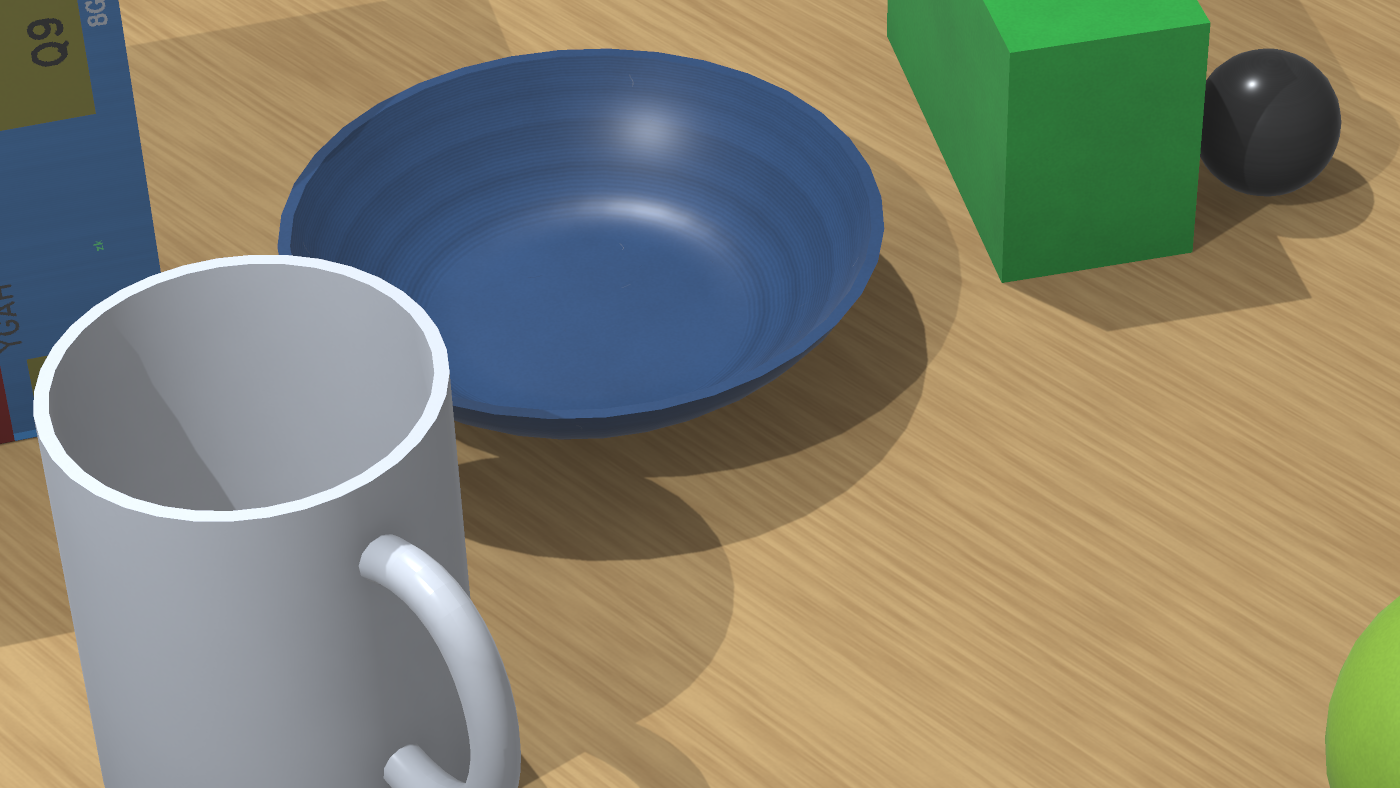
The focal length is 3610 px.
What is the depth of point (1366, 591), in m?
0.803
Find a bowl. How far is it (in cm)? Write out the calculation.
Pixel: (599, 232)
Edge pixels: (278, 253), (882, 235)
Size in the image = sqrt((882 - 278)**2 + (253 - 235)**2) = 604 px
Actual size ~ 14.3 cm
Distance = focal length * actual size / size in the image = 3610 * 14.3 / 604 = 85.5 cm
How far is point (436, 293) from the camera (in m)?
0.886
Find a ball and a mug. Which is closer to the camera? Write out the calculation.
Ball: at (1268, 122), depth ~ 88.8 cm
Mug: at (280, 590), depth ~ 69.0 cm
Comparison: 69.0 < 88.8
Answer: mug
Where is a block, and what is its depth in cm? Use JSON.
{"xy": [1063, 122], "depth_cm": 86.2}
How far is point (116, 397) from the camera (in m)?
0.740
